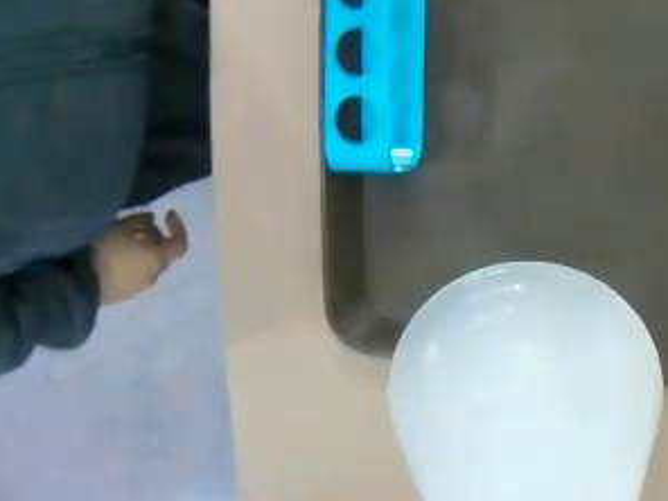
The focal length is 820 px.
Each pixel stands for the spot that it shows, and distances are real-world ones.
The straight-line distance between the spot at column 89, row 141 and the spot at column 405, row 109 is 24 centimeters.
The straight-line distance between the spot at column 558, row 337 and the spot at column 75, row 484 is 201 centimeters.
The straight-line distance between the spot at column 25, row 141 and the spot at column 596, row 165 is 37 centimeters.
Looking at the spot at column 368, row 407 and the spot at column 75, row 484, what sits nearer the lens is the spot at column 368, row 407.
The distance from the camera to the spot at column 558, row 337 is 20 centimeters.
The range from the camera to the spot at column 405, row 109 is 48 centimeters.
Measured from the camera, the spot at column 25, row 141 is 52 centimeters away.
